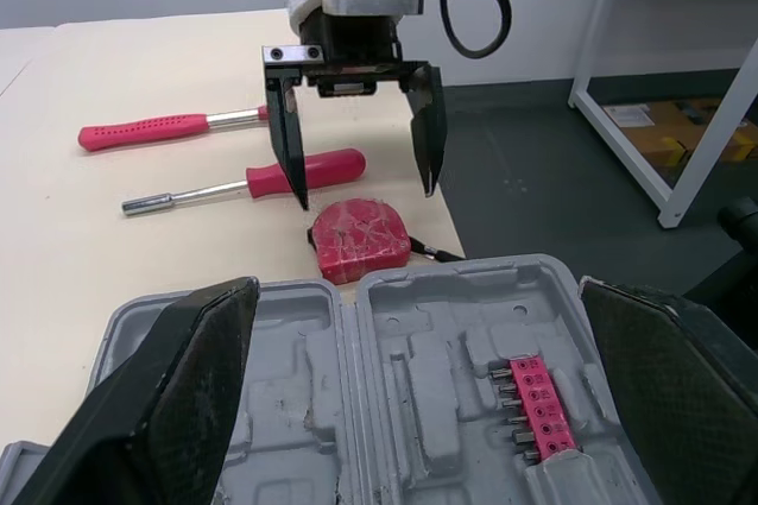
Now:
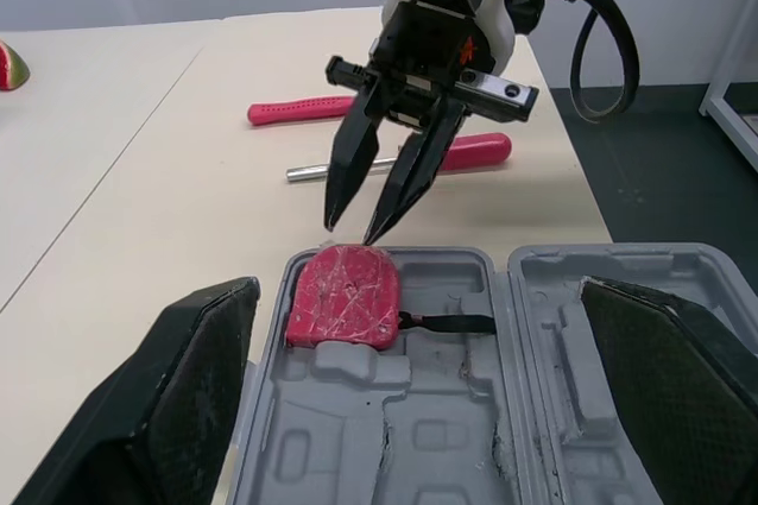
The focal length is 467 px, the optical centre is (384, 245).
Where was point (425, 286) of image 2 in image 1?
[272, 325]
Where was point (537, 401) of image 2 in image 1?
[381, 445]
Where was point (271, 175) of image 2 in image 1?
[105, 209]
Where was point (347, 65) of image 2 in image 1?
moved
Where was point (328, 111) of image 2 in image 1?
[173, 131]
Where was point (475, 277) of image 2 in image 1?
[324, 310]
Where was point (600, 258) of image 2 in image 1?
[449, 278]
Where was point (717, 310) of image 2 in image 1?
[556, 320]
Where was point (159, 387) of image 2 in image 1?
on the gripper
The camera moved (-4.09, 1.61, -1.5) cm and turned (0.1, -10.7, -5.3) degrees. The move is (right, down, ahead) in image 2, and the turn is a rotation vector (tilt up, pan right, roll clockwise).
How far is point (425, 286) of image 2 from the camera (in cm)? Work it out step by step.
In image 1: (272, 325)
Lens distortion: small
Corrected for the turn = (272, 325) rotated by (-0.1, 10.7, 5.3) degrees = (354, 317)
Parallax in x = 354 - 425 = -71 px
Pixels from centre = 354 - 384 = -30 px
Depth = (focal length * move right - pixels from centre * move ahead) / parallax = (467 * (-4.09) - (-30) * (-1.5)) / (-71) = (-1910.03 - 45) / (-71) = -1955.03 / (-71) = 27.5 cm
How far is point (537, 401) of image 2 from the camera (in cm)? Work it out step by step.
In image 1: (381, 445)
Lens distortion: small
Corrected for the turn = (381, 445) rotated by (-0.1, 10.7, 5.3) degrees = (450, 451)
Parallax in x = 450 - 537 = -87 px
Pixels from centre = 450 - 384 = 66 px
Depth = (focal length * move right - pixels from centre * move ahead) / parallax = (467 * (-4.09) - 66 * (-1.5)) / (-87) = (-1910.03 - (-99)) / (-87) = -1811.03 / (-87) = 20.8 cm
